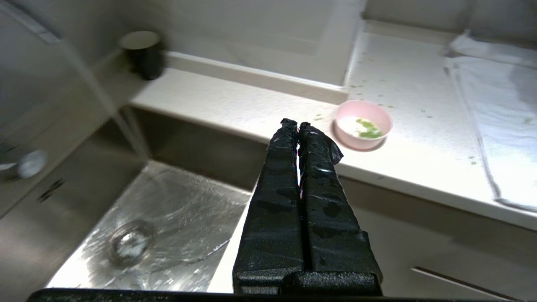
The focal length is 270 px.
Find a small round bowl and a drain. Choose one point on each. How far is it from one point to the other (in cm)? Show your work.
Small round bowl: at (362, 109), depth ≈ 62.1 cm
Drain: at (133, 237), depth ≈ 66.3 cm
Difference across the image ≈ 62.5 cm
Depth difference = 66.3 - 62.1 = 4.2 cm
Straight-line distance = sqrt(difference across the image^2 + depth difference^2) = sqrt(62.5^2 + 4.2^2) = 62.6 cm
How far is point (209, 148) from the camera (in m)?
0.68
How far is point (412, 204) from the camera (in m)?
0.57
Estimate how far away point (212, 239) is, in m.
0.67
